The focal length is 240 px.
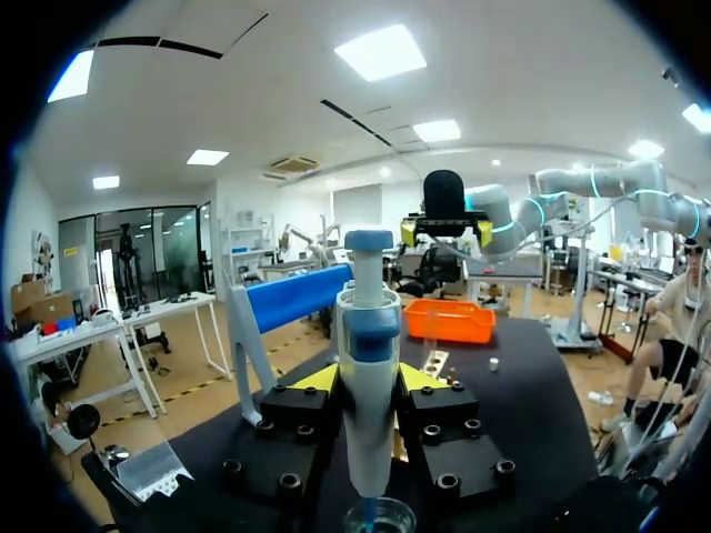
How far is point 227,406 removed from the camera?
4.266ft

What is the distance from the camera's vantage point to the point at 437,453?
0.07 metres

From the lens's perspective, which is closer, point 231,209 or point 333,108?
point 333,108

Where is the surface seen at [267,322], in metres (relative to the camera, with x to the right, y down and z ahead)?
(-0.143, 0.064, 0.312)

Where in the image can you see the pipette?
(367, 333)

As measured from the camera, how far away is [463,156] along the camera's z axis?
356.1cm

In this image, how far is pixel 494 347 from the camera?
61.2 cm

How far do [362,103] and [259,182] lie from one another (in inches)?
140.56

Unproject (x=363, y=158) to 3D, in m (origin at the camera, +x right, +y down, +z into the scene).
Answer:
(-0.066, -2.290, 4.108)

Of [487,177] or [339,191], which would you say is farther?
[339,191]

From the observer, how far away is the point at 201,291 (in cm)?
480.2

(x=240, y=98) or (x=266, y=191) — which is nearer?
(x=240, y=98)

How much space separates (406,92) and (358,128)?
1029mm

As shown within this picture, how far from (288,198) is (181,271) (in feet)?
10.66

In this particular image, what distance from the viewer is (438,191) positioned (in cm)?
34.8

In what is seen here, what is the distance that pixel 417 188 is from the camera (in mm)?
5392

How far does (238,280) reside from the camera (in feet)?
13.57

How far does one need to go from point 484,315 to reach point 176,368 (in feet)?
8.66
